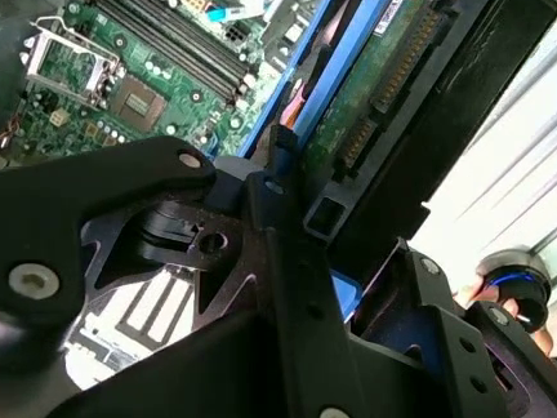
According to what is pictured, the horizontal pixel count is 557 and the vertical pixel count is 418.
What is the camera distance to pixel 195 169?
0.355ft

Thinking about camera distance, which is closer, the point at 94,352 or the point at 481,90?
the point at 481,90

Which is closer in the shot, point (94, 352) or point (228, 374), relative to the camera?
point (228, 374)

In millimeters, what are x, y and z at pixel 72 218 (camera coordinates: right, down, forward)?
(-32, 2, 80)

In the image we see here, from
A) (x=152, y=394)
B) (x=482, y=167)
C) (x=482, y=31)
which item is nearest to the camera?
(x=152, y=394)

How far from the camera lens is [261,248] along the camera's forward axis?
9.6 centimetres

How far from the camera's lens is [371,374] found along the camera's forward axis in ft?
0.28

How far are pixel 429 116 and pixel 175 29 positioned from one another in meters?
0.33

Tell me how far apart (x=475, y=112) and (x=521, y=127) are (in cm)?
34.9

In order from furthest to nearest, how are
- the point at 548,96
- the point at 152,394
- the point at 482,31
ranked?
the point at 548,96 > the point at 482,31 > the point at 152,394

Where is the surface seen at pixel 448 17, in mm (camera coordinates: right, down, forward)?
(36, -41, 108)

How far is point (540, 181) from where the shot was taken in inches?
17.33

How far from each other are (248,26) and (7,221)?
0.35 meters

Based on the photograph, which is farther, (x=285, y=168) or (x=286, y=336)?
(x=285, y=168)

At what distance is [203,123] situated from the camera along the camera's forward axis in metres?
0.44

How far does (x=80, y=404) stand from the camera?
61 mm

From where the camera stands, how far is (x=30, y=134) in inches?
18.65

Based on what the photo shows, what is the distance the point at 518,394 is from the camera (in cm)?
10.5

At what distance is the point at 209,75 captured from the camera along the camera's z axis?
41.7 cm

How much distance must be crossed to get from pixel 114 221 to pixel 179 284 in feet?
1.40

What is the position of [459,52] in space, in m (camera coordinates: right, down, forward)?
(0.039, -0.034, 0.110)

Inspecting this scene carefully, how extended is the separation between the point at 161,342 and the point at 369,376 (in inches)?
15.01
